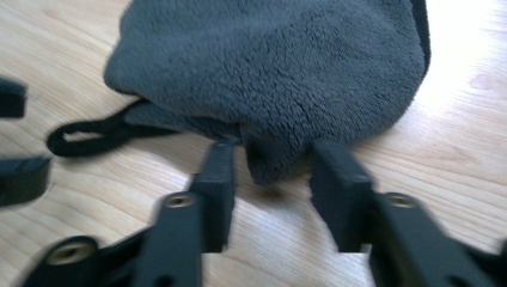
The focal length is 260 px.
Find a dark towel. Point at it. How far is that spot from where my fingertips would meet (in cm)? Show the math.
Where the fingertips would meet: at (273, 158), depth ≈ 11.2 cm
Dark towel: at (276, 73), depth ≈ 10.8 cm
Forward = object depth - fingertip depth = 10.8 - 11.2 = -0.4 cm
Right of the fingertips ≈ 0.1 cm
Down from the fingertips ≈ -3.6 cm
Distance = √(forward² + right² + down²) = √((-0.4)² + 0.1² + (-3.6)²) = 3.6 cm
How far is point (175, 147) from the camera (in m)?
0.148
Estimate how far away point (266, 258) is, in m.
0.115
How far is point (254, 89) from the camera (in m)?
0.103
